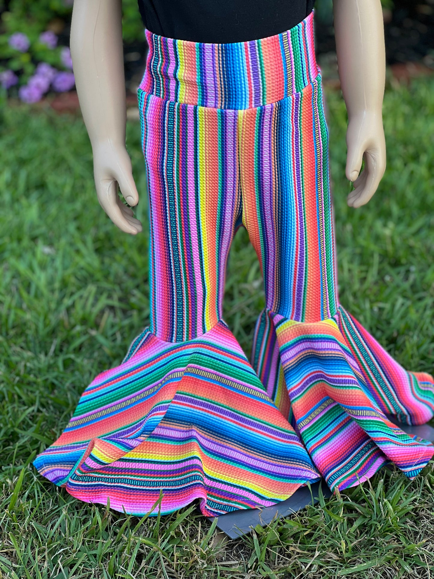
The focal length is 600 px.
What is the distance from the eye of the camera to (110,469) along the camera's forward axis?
1564 millimetres

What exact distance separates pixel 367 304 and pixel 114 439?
111cm

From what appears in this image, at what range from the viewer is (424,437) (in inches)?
68.0

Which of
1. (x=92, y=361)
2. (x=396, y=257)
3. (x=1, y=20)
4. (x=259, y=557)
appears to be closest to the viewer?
(x=259, y=557)

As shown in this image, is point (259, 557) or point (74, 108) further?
point (74, 108)

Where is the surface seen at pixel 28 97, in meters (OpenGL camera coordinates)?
(-1.26, 1.28, -4.02)

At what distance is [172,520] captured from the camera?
5.04 ft

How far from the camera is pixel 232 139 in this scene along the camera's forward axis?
1.36 metres

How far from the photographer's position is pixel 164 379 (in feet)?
5.14

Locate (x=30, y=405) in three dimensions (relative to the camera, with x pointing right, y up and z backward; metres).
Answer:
(-0.59, -0.37, -1.91)

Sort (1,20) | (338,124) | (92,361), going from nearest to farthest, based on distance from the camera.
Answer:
1. (92,361)
2. (338,124)
3. (1,20)

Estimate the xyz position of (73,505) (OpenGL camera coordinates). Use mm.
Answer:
(-377, -569, -1588)

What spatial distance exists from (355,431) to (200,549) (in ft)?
1.69

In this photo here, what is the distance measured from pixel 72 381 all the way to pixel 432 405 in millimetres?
1131

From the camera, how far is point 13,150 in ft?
11.1

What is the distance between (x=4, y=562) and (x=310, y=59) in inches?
54.1

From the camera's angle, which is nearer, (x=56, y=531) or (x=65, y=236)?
(x=56, y=531)

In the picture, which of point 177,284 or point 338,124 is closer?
point 177,284

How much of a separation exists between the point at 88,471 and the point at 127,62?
3.59 meters

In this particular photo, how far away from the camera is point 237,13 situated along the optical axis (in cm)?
126

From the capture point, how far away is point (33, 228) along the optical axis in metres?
2.82

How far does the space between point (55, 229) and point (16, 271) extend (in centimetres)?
34

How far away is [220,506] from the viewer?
5.03 feet
